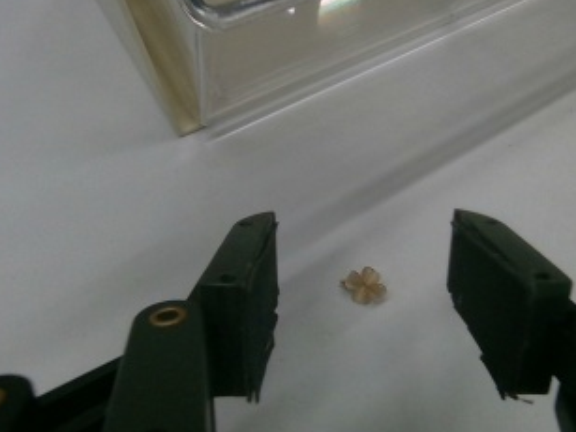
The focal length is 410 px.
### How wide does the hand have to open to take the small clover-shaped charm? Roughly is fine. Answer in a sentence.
To grasp the small clover-shaped charm, the gripper must open about 0.01 m.

